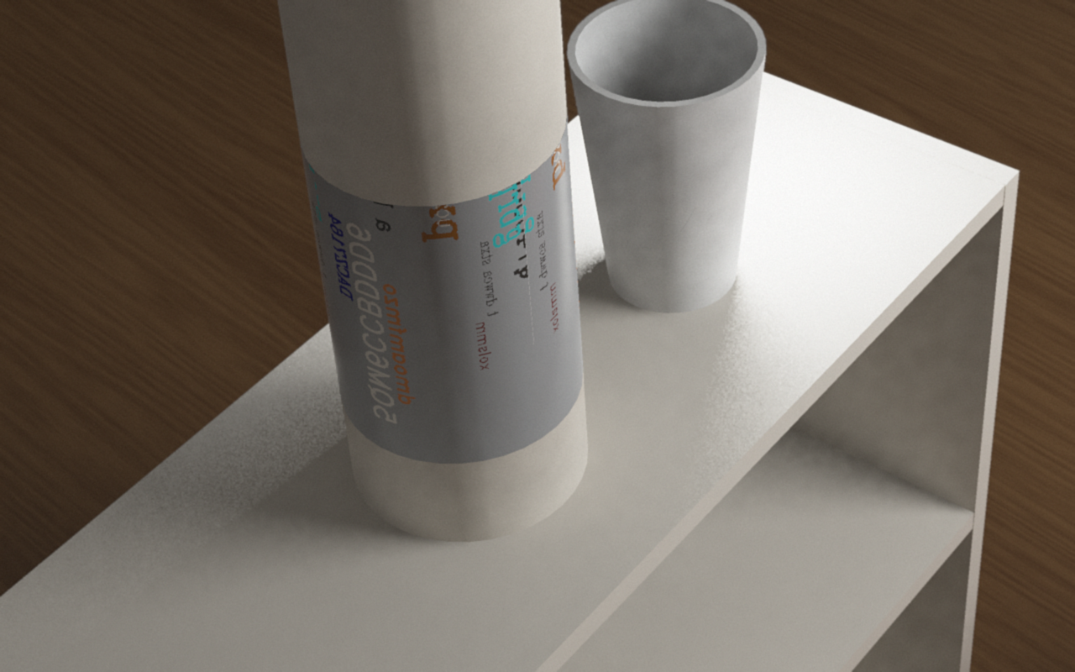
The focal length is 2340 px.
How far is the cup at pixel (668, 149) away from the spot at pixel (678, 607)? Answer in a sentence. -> A string stretched from the cup at pixel (668, 149) to the spot at pixel (678, 607) would measure 29 centimetres.
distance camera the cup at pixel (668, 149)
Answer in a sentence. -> The z-distance from the camera to the cup at pixel (668, 149) is 86 centimetres.
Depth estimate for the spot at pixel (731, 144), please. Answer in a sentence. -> The photo places the spot at pixel (731, 144) at a depth of 87 centimetres.
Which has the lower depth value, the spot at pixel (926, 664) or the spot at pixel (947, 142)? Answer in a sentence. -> Between the spot at pixel (926, 664) and the spot at pixel (947, 142), the lens is nearest to the spot at pixel (926, 664).
